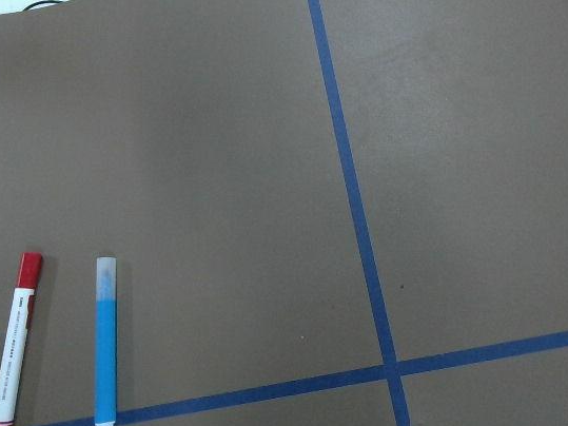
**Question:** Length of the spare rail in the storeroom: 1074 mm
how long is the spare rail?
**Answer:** The spare rail is 1074 mm long.

**Question:** Which lies at the greater depth: the spot at (x=122, y=392) or the spot at (x=33, y=172)?
**Answer:** The spot at (x=33, y=172)

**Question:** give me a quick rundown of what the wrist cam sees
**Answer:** A white marker with a red cap and a blue stick-like item with a pale, translucent end lie near the left edge. The rest is mostly a bare brownish-grey surface with dark blue lines crossing at the lower right.

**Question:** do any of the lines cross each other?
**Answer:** Yes, two of them cross toward the lower right.

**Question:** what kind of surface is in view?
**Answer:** It's a flat, plain brownish-grey surface.

**Question:** What's the depth of the red-capped pen located at (x=14, y=354) in this frame?
**Answer:** 40.5cm

**Question:** What depth would a depth sensor at the camera report for the blue pen located at (x=105, y=344)?
**Answer:** 39.5cm

